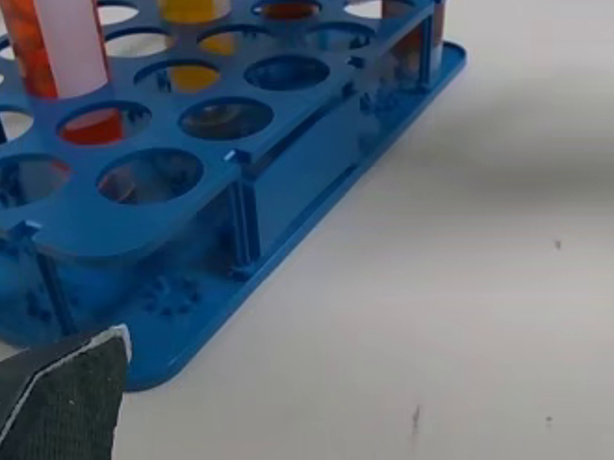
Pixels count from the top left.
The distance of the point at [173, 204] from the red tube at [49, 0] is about 8.0 centimetres.
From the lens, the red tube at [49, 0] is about 21.6 centimetres away.
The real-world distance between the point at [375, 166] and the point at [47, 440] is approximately 22.0 centimetres.
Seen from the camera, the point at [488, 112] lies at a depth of 31.4 centimetres.
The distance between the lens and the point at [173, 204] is 18.2 centimetres.
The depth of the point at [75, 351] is 8.4 centimetres.
